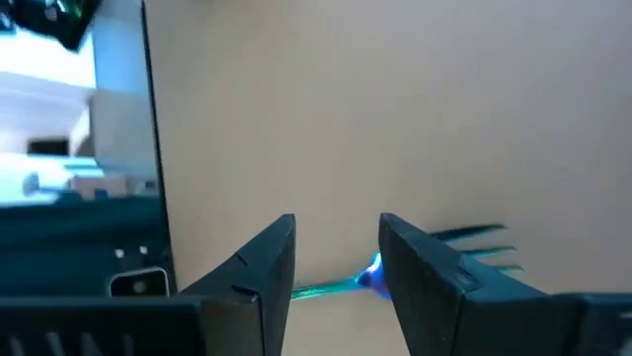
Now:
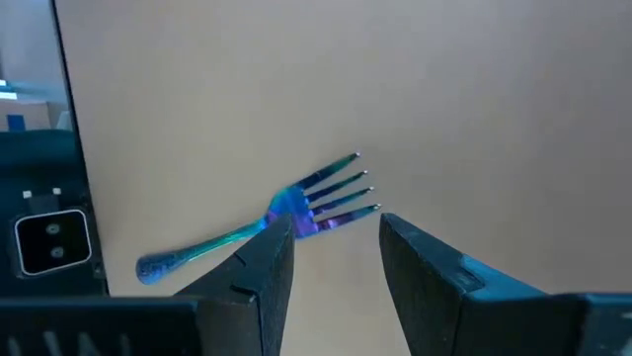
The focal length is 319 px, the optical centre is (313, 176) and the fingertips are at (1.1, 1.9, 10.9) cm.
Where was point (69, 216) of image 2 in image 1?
[153, 274]
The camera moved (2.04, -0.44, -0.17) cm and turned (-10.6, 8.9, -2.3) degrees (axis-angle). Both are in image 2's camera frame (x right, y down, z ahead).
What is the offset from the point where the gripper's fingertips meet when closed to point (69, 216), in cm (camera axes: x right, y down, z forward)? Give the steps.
In image 1: (153, 274)
Lens distortion: small, but there's too little parallax to triangulate reliably
Estimated depth: about 26.7 cm
Right of the camera: about -20.7 cm
Down from the camera: about 3.3 cm
Offset = (right, down, depth) - fingertips = (-20.7, 3.3, 26.7) - (1.1, 1.9, 10.9) = (-21.8, 1.4, 15.8) cm
Would the fingertips close on that exact spot? no
